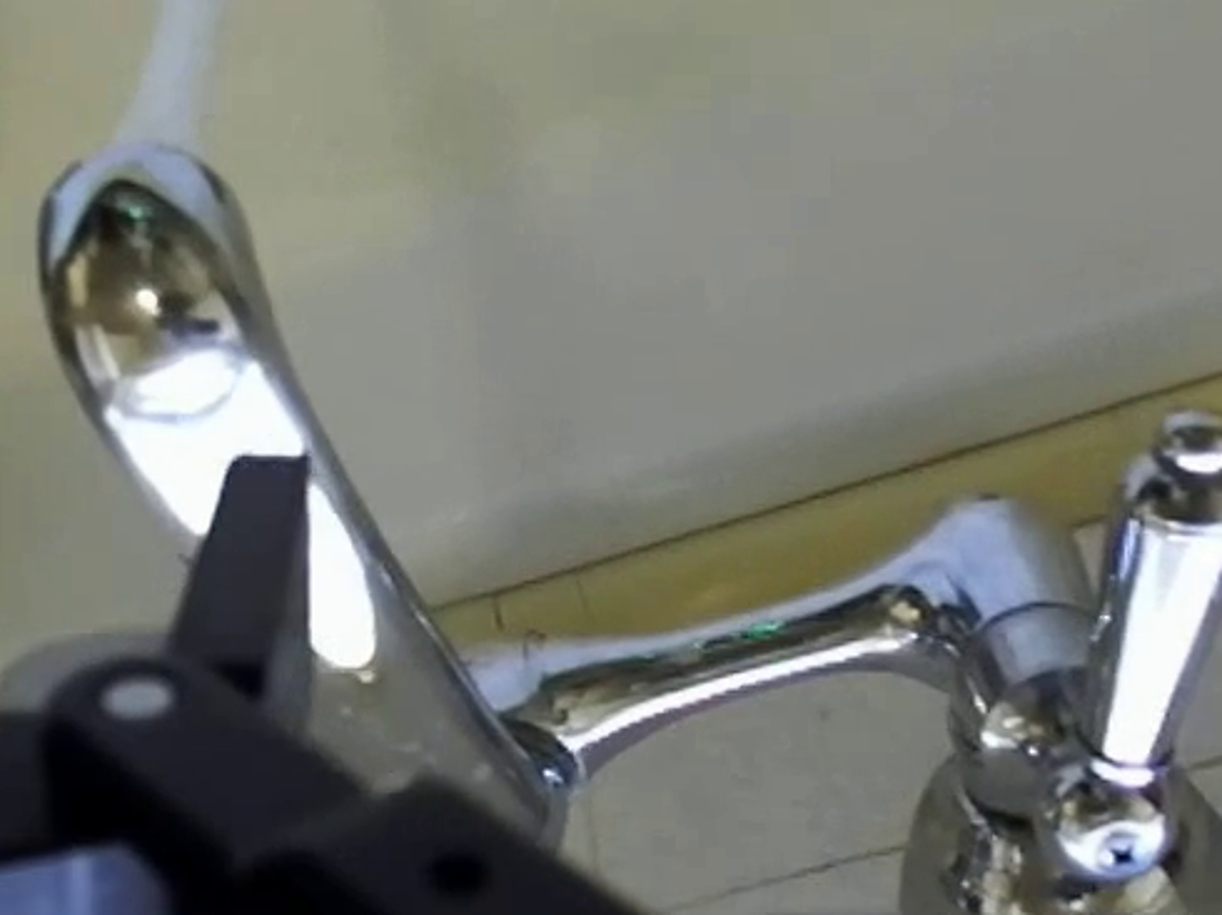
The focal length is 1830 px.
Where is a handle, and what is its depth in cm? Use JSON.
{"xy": [1190, 504], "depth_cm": 26.1}
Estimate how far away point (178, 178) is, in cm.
23.8
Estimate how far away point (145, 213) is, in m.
0.233
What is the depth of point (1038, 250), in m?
0.527
